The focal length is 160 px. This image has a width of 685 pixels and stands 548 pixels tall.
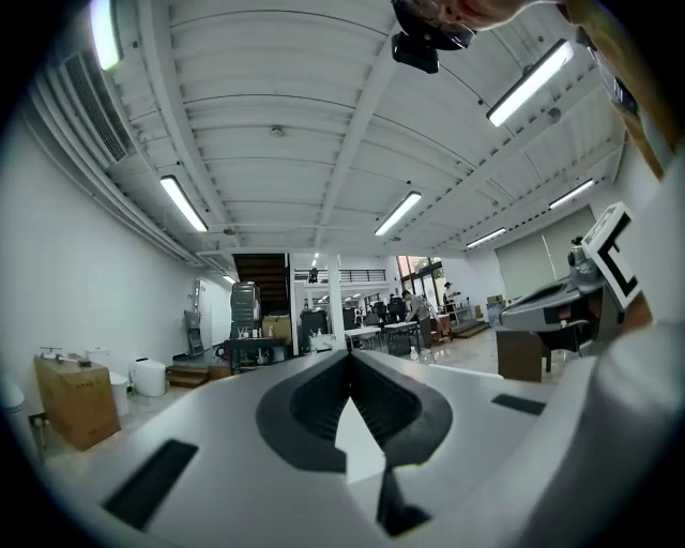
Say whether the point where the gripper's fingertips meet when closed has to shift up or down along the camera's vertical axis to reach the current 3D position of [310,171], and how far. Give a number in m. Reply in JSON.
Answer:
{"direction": "up", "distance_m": 1.267}

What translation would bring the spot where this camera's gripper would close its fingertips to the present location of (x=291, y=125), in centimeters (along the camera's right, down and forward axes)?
(-50.5, -142.3, 104.9)

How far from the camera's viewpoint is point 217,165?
4.428 ft

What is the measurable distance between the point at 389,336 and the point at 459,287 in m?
3.032

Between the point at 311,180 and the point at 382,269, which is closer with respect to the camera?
the point at 311,180

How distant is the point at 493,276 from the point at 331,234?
4864 mm

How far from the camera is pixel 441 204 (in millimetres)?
2353

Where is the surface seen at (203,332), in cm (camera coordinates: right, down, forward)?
(-367.4, 157.7, 327.2)

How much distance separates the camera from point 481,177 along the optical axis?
1.620 metres

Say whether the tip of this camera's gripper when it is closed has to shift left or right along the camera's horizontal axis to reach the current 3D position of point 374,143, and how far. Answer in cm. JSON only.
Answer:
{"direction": "right", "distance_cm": 30.4}

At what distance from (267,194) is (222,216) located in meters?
0.802

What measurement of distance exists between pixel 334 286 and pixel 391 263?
200.0cm

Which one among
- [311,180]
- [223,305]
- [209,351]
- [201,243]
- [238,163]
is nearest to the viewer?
[238,163]

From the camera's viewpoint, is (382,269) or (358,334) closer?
(358,334)

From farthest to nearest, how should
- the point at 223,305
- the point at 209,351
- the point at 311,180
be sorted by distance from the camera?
the point at 223,305 > the point at 209,351 > the point at 311,180

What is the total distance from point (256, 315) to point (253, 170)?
261.4 centimetres

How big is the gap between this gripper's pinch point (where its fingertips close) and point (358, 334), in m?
3.165

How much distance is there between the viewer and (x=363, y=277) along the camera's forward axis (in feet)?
14.151

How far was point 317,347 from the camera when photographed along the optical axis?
2.550 m

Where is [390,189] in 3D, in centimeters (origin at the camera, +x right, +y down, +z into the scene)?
(65.5, -119.2, 214.8)

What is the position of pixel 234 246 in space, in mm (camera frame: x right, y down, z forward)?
(-2300, -531, 2981)

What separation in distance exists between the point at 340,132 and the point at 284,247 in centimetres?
252.2

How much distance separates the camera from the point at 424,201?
241.6cm

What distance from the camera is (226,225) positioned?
2.184 meters

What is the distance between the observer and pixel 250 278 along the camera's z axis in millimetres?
3565

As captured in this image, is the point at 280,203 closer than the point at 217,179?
No

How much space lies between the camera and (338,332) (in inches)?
121.59
